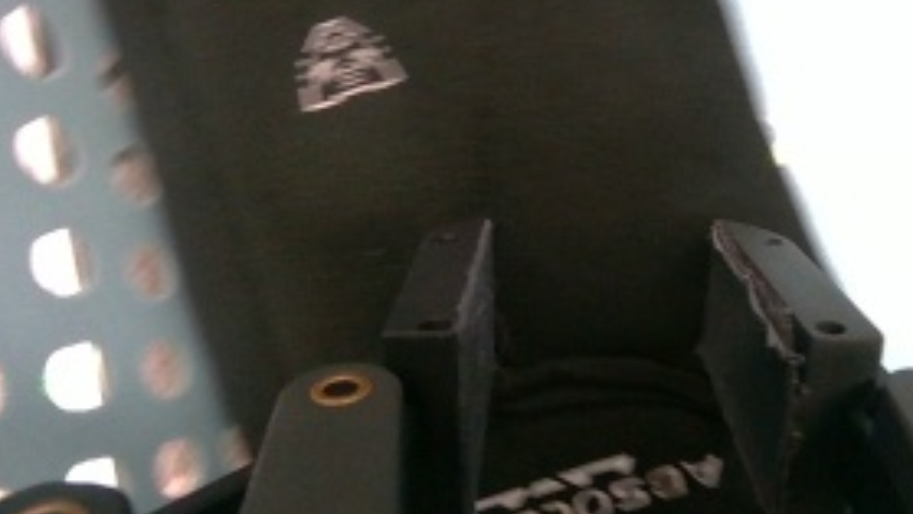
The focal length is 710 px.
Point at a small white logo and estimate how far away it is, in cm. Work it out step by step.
Position in the image: (345, 63)
Opposite edges: (298, 74), (385, 44)
Apparent size = √((385 - 298)² + (74 - 44)²) = 92 px
True size ≈ 1.3 cm
Distance from the camera = focal length × true size / apparent size = 710 × 1.3 / 92 = 10.0 cm
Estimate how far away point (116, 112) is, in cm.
9.5
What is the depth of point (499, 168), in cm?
10.2
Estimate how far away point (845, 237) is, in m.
0.12
